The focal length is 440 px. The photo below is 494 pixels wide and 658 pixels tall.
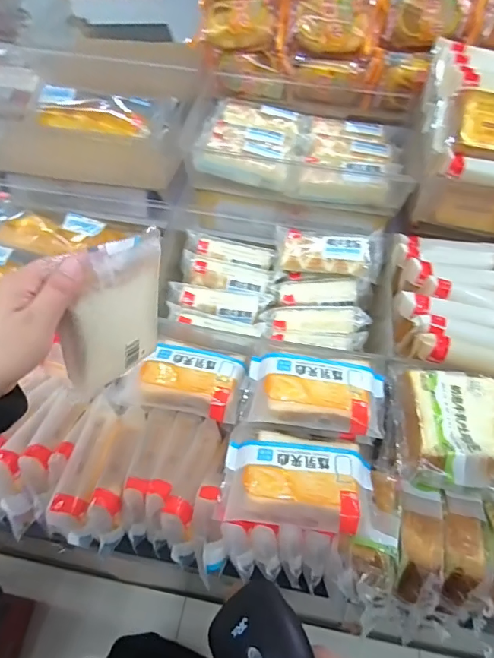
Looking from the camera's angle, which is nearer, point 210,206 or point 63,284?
point 63,284

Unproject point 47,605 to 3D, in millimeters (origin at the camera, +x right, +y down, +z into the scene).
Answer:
(-524, 726, 1163)

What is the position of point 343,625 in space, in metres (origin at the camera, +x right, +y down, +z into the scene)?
(0.093, 0.284, 0.423)

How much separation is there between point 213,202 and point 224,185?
1.17 inches

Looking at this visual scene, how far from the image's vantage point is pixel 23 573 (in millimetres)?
1236

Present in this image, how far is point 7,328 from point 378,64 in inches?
23.77

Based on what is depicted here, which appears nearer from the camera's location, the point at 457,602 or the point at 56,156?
the point at 457,602

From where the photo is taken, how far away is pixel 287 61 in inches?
24.99

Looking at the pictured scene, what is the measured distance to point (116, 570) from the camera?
1.072 metres

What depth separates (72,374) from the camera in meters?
0.370

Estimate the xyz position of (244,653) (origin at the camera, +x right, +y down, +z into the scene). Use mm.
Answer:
(-2, 218, 296)

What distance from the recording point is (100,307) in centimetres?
35.0

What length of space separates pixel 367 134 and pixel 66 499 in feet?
1.985

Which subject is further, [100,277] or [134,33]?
[134,33]

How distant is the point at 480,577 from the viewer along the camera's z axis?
37.4 cm

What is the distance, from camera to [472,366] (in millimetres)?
521

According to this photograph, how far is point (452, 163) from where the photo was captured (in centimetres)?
50.6

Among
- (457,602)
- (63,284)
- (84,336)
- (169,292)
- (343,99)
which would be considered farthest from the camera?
(343,99)

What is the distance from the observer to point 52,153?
0.682m

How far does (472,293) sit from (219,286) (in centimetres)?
33.1

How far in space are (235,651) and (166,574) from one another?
901mm

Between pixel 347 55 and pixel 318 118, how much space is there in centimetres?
8.9

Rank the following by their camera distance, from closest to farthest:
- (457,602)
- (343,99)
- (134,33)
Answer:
(457,602)
(343,99)
(134,33)
